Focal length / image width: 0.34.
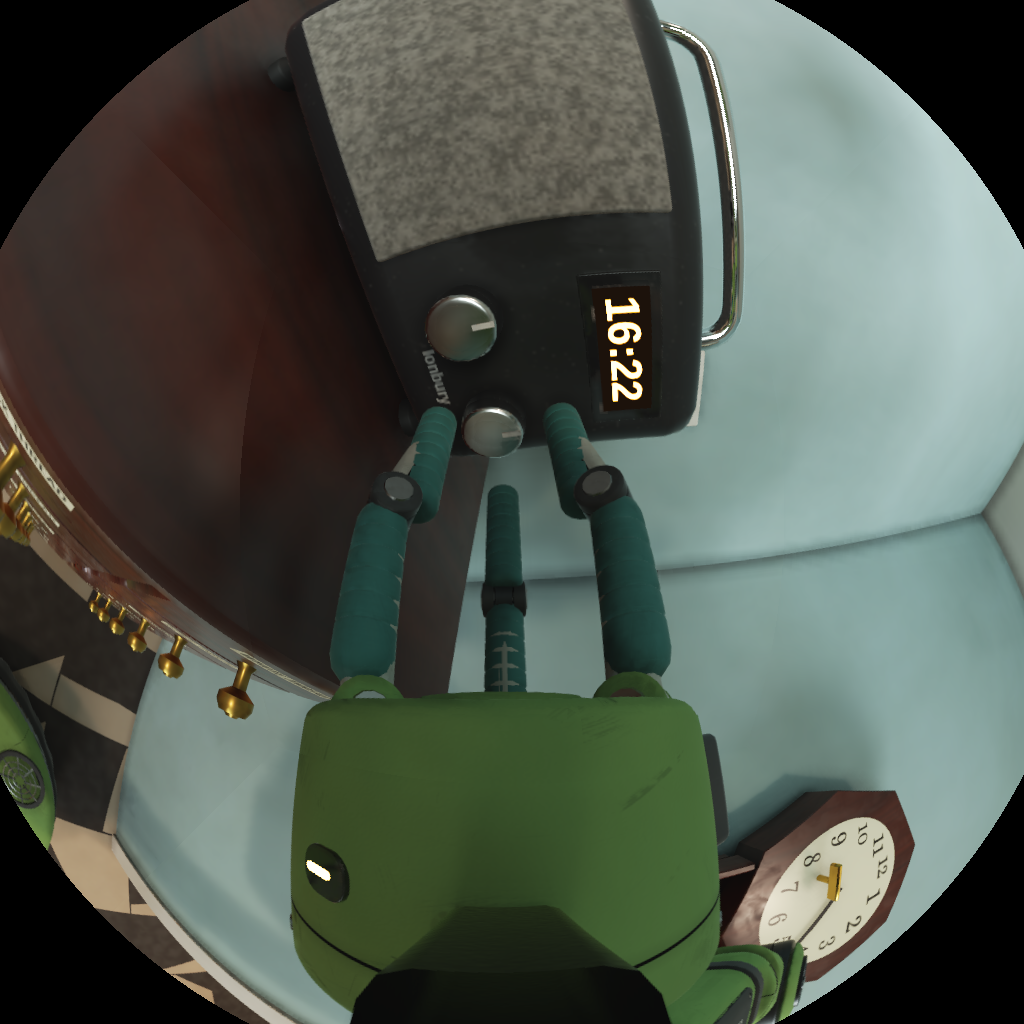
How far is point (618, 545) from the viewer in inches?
2.87

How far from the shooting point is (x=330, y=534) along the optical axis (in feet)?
0.384

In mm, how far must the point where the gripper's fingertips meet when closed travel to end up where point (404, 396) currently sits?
90

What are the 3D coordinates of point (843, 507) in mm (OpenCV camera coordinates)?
(527, -7, 372)

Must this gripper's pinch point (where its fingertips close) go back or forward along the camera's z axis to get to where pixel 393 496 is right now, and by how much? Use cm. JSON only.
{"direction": "back", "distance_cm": 4.6}

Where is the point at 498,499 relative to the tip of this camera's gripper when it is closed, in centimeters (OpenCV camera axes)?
(-0.1, 1.2, 1.6)

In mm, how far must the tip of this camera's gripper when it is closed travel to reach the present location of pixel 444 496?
110

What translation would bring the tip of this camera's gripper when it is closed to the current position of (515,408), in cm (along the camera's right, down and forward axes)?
(0.6, -2.5, 1.0)

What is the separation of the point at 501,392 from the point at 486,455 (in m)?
0.028

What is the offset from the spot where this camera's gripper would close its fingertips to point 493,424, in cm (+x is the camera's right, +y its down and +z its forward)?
(-0.3, -1.8, 0.9)

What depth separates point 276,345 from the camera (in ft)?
0.290

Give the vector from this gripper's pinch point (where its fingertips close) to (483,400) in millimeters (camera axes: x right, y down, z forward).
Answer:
(-7, -28, 8)

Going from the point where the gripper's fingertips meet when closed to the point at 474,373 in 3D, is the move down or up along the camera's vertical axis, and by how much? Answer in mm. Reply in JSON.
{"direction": "up", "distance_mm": 41}

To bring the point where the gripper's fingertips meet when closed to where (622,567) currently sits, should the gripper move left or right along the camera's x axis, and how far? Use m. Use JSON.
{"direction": "right", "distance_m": 0.027}

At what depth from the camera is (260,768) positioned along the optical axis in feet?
1.240

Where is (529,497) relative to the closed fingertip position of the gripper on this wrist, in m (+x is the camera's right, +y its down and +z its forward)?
(0.025, 0.000, 0.291)

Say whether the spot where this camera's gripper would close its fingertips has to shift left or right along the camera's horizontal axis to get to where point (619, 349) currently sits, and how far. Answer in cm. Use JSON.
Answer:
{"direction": "right", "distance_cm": 4.7}

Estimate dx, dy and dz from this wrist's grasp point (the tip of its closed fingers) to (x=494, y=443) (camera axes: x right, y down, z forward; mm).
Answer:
(-3, -11, 16)

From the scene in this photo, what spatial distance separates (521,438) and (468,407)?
2.6 cm

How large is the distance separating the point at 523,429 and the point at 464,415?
1.00 inches
